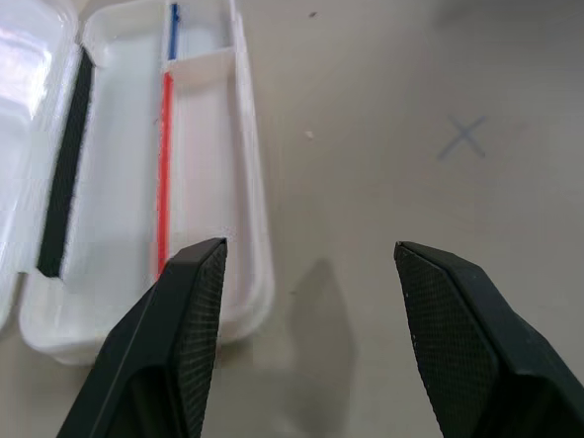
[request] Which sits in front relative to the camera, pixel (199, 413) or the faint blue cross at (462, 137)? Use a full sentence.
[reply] Depth-wise, of pixel (199, 413) and the faint blue cross at (462, 137), the nearer is pixel (199, 413).
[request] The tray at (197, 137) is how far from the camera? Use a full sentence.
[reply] In camera coordinates, the tray at (197, 137) has a depth of 18.5 cm.
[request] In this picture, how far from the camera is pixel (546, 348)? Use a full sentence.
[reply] Measured from the camera, pixel (546, 348) is 6.1 cm away.
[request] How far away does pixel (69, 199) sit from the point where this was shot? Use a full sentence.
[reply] Relative to the camera, pixel (69, 199) sits at a depth of 17.2 cm.
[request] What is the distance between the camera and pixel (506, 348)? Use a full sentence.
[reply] Pixel (506, 348) has a depth from the camera of 6.0 cm.
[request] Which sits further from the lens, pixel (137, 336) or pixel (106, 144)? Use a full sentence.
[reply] As for pixel (106, 144) and pixel (137, 336), the farther away is pixel (106, 144).
